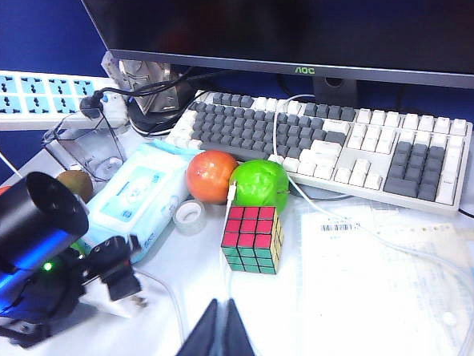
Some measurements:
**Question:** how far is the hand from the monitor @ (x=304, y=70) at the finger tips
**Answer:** 14.3 inches.

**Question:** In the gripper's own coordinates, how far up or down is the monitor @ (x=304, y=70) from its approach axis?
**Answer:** Down by 1.9 inches.

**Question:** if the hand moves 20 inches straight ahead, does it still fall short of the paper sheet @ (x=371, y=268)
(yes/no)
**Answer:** No.

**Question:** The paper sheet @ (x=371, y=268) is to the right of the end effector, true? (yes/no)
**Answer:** Yes.

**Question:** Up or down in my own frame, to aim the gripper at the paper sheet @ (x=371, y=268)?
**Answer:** Down.

